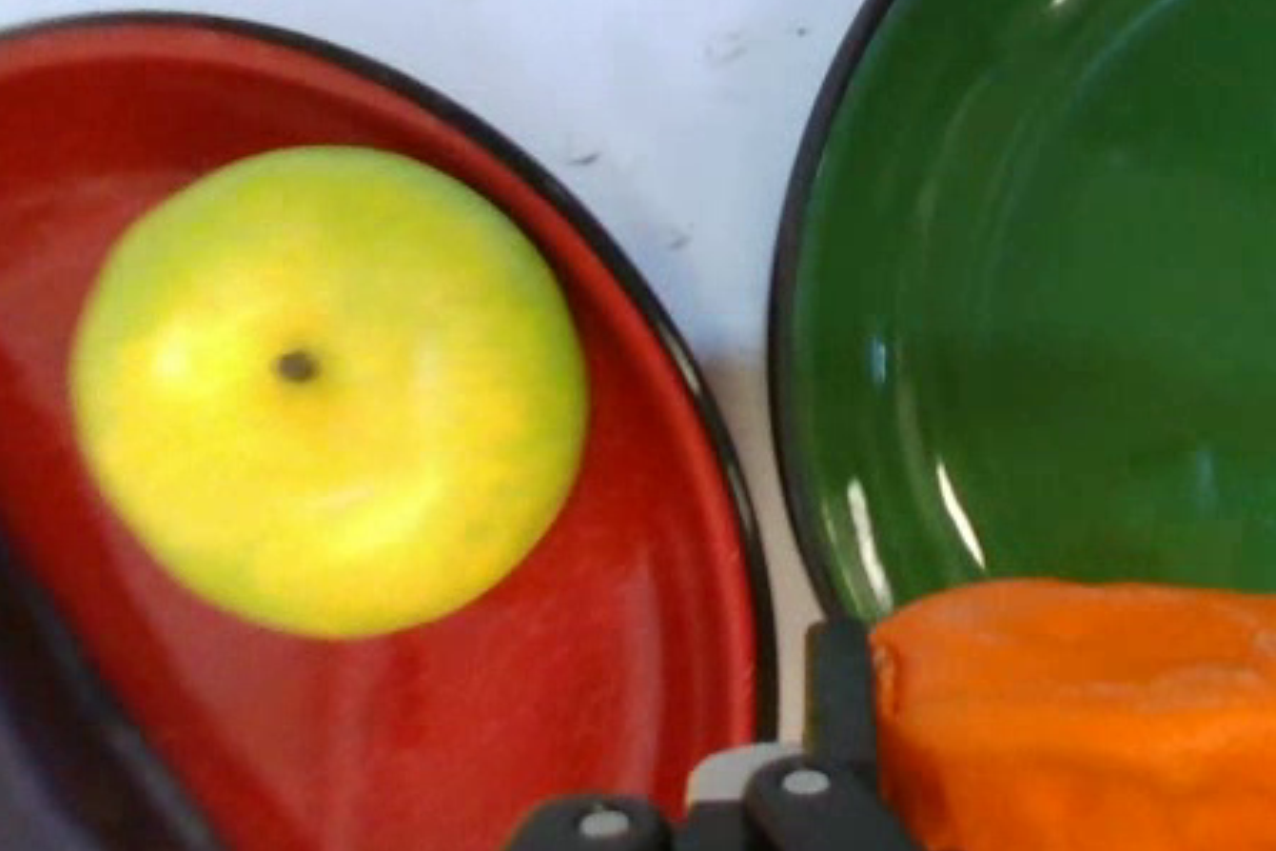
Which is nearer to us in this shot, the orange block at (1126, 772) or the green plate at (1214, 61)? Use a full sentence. From the camera's viewpoint, the closer of the orange block at (1126, 772) and the green plate at (1214, 61) is the orange block.
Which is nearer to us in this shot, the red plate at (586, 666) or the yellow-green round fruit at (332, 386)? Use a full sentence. From the camera's viewpoint, the closer of the red plate at (586, 666) and the yellow-green round fruit at (332, 386) is the yellow-green round fruit.
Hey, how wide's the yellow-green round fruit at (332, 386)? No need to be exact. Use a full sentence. Measured across, the yellow-green round fruit at (332, 386) comes to 8 centimetres.
